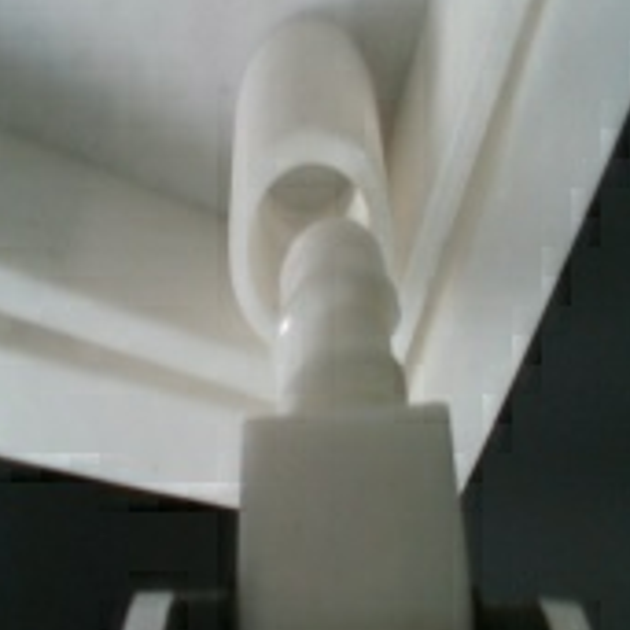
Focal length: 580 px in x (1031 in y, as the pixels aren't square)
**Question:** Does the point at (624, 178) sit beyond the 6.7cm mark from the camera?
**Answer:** Yes.

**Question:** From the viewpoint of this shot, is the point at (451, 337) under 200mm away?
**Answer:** Yes.

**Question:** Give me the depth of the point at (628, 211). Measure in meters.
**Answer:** Its depth is about 0.148m.

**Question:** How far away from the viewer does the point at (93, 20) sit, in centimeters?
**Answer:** Depth: 11.6cm.

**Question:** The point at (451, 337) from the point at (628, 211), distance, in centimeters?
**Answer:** Best guess: 6.0cm.

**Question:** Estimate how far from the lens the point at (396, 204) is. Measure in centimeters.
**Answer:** The point at (396, 204) sits about 12.4cm away.

